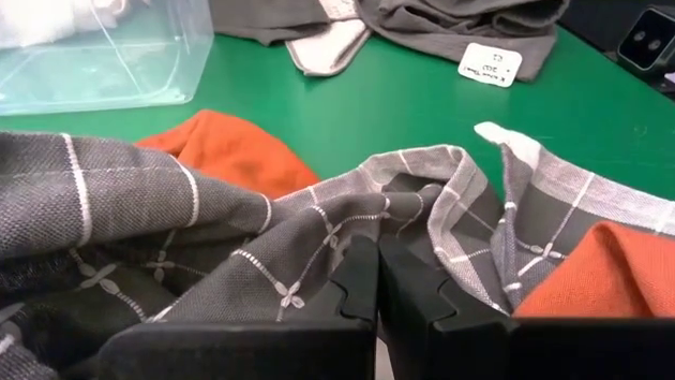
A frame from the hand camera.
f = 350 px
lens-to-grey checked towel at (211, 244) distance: 14.6cm
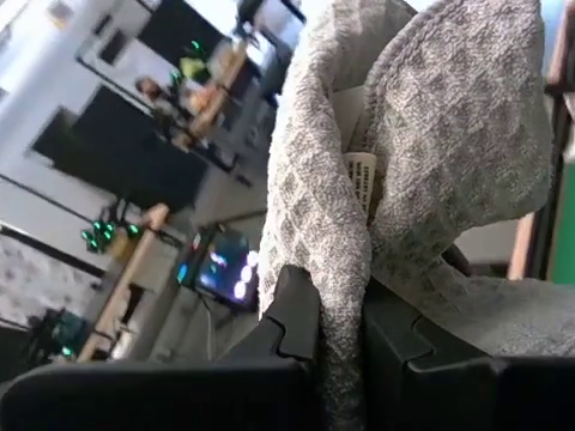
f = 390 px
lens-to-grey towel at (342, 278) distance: 8.4cm
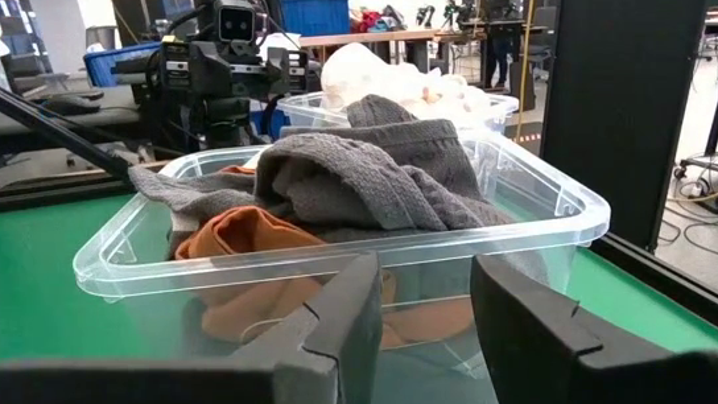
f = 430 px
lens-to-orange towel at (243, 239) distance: 19.1cm
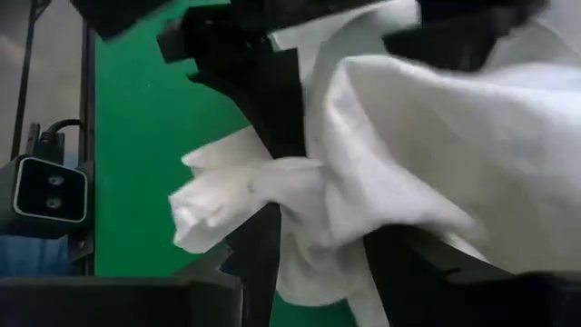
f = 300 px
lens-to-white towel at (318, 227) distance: 11.3cm
